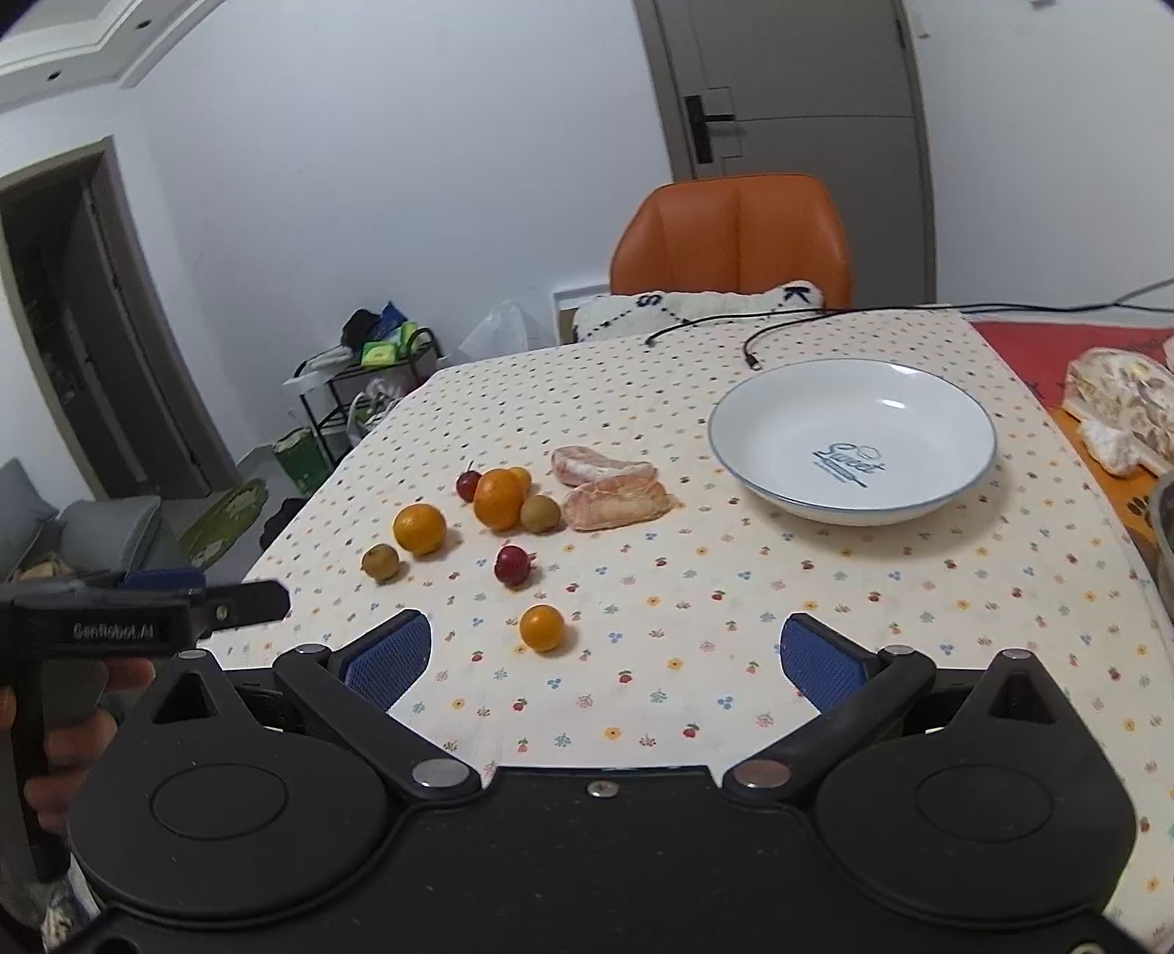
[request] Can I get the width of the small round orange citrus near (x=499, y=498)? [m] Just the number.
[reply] 0.034
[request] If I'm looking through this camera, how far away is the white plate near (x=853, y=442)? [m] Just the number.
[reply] 0.381
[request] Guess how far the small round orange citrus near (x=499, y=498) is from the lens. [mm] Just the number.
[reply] 378
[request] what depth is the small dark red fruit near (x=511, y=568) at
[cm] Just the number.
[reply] 33.5
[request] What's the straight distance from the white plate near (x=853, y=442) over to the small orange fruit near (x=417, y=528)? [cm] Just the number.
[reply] 32.5
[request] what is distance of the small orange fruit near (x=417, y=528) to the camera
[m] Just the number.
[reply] 0.375
